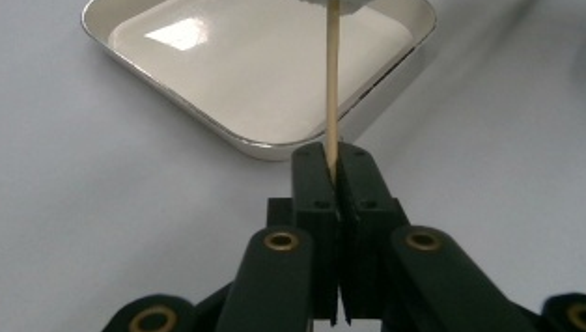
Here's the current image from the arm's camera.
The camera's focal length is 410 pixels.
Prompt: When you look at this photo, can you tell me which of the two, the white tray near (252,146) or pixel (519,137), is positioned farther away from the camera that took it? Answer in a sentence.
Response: As for the white tray near (252,146) and pixel (519,137), the farther away is pixel (519,137).

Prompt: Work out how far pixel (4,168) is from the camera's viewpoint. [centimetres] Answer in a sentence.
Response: Seen from the camera, pixel (4,168) lies at a depth of 16.5 centimetres.

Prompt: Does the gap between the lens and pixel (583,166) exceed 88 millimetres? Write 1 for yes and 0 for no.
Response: 1

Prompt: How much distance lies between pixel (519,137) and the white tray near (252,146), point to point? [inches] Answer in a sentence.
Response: The estimated distance from the white tray near (252,146) to pixel (519,137) is 5.1 inches.

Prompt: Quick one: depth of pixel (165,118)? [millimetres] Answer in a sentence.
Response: The range from the camera to pixel (165,118) is 187 millimetres.

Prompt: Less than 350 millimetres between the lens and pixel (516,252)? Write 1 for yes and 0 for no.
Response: 1

